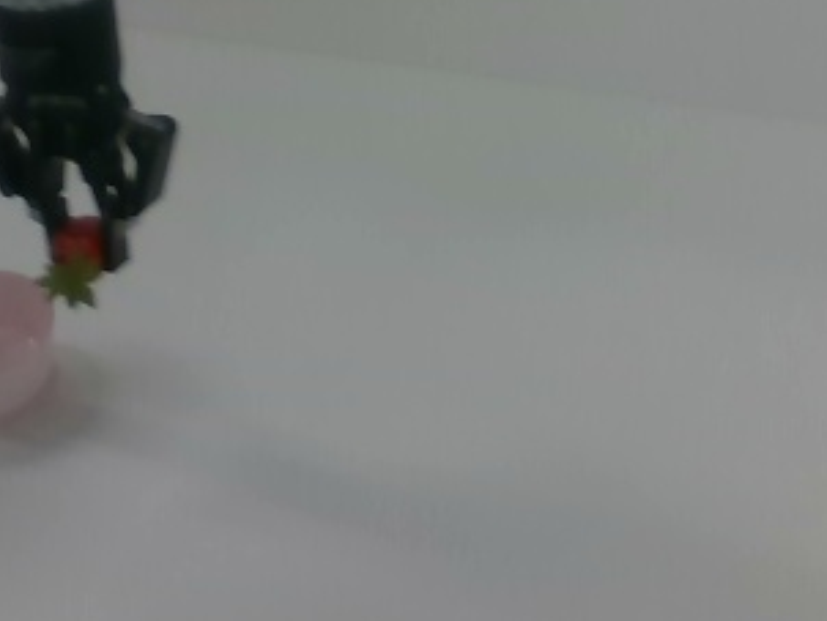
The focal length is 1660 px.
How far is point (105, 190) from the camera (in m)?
0.988
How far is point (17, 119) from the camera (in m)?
0.998
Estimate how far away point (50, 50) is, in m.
0.938
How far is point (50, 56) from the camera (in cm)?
94.0
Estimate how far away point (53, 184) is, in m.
1.027
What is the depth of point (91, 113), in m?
0.970
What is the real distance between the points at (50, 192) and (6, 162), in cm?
3.2
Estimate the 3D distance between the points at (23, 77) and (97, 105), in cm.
4.7
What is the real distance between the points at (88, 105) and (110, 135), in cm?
2.2
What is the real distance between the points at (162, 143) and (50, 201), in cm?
9.4
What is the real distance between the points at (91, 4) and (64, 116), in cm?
7.3
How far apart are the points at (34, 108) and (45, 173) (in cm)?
4.3
